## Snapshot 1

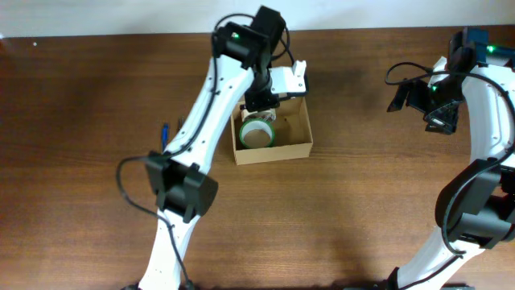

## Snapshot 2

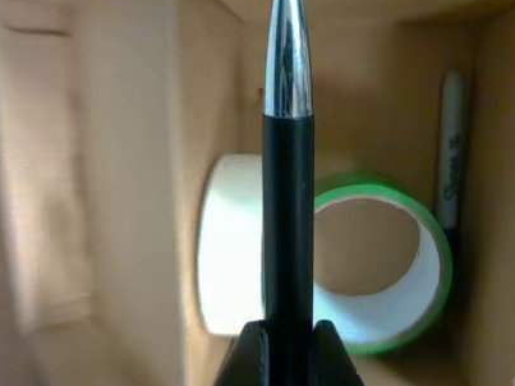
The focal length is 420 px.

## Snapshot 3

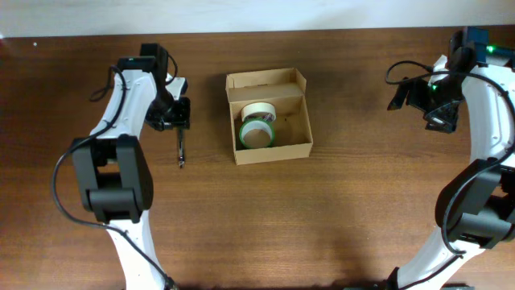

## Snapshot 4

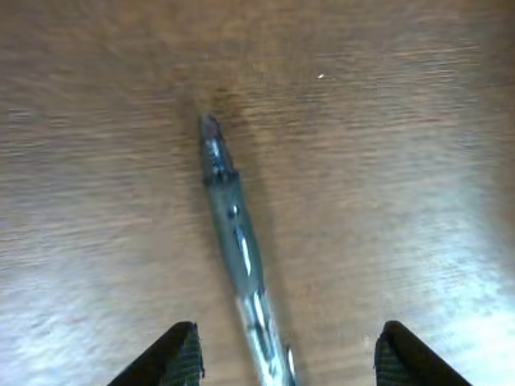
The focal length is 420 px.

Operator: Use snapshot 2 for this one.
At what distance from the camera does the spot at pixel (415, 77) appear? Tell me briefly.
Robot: Roughly 22.1 cm from the viewpoint.
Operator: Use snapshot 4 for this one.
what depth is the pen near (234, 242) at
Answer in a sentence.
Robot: The camera is 13.0 cm from the pen near (234, 242).
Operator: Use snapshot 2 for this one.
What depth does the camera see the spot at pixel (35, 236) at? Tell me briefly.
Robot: 27.4 cm.
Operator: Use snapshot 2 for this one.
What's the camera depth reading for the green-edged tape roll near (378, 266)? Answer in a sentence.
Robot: It's roughly 24.9 cm from the lens.
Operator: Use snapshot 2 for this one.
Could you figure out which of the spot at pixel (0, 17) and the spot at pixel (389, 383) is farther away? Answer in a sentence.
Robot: The spot at pixel (0, 17) is deeper.
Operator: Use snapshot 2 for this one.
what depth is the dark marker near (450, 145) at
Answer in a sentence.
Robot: I'd estimate 22.2 cm.
